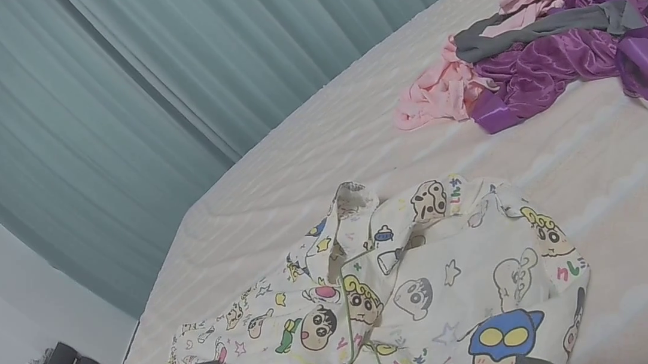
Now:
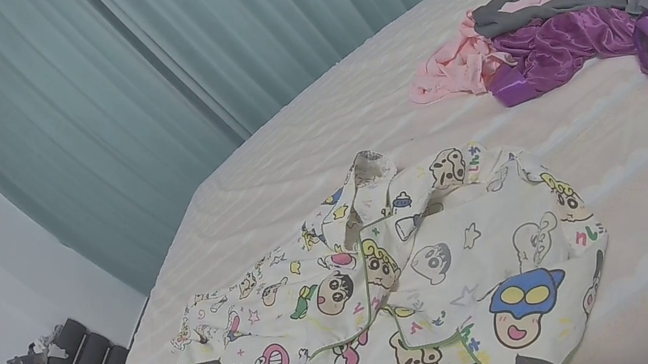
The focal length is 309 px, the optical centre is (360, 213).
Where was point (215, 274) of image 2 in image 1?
[202, 303]
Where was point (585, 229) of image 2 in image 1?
[567, 264]
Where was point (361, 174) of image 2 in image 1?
[344, 205]
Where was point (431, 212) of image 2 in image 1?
[413, 245]
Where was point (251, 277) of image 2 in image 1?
[237, 308]
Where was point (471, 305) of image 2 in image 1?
[452, 344]
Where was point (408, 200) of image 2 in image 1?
[390, 234]
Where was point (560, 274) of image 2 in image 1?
[539, 315]
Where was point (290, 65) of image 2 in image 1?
[278, 88]
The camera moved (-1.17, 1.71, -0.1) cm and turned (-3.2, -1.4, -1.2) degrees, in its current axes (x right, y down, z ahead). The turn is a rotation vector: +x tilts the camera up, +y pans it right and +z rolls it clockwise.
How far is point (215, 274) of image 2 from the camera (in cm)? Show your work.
Match in image 1: (202, 303)
Lens distortion: too large to triangulate
Depth ≈ 58.8 cm
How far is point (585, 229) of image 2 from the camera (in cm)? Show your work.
Match in image 1: (567, 264)
Lens distortion: too large to triangulate
Depth ≈ 19.9 cm
